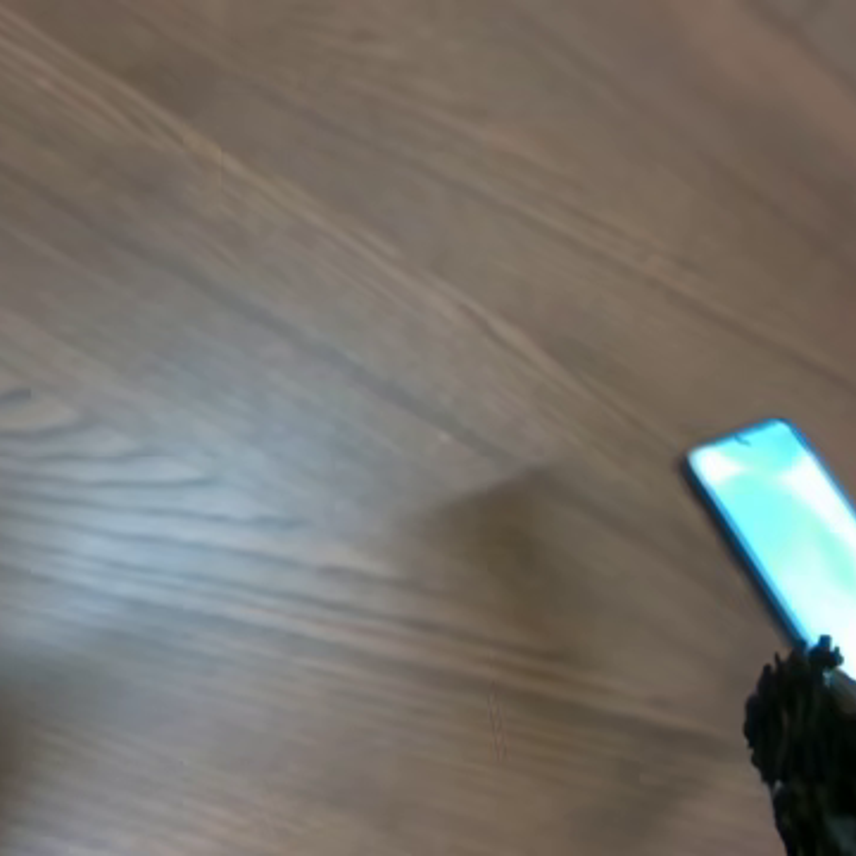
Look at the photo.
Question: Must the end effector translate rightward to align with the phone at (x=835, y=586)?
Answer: Yep

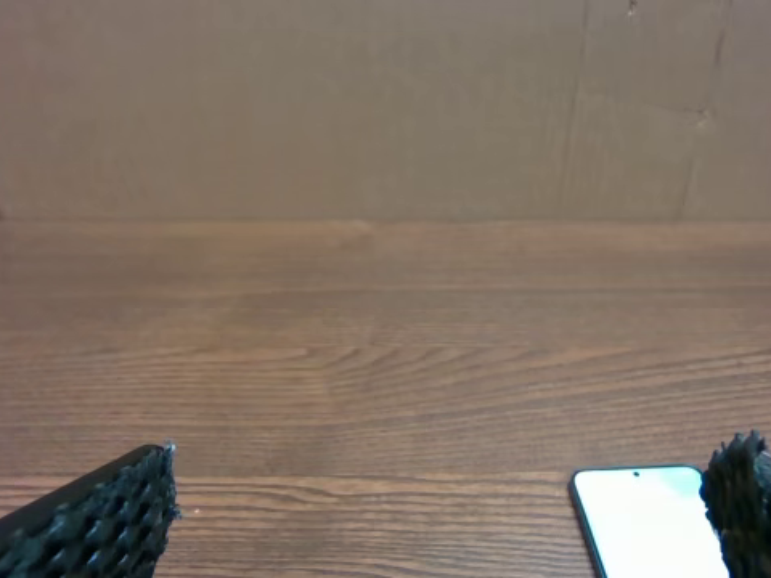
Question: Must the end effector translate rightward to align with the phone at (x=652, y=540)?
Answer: Yep

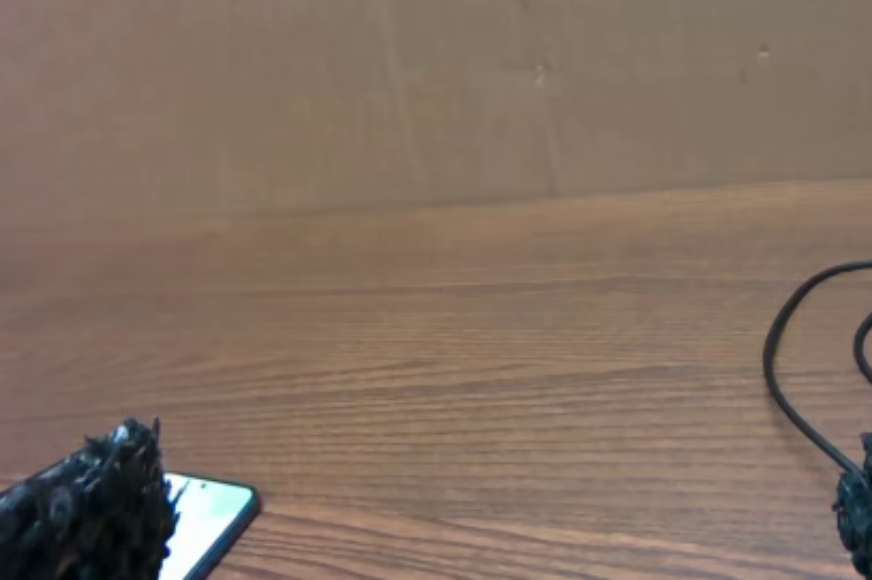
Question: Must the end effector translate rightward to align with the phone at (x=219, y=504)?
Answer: Nope

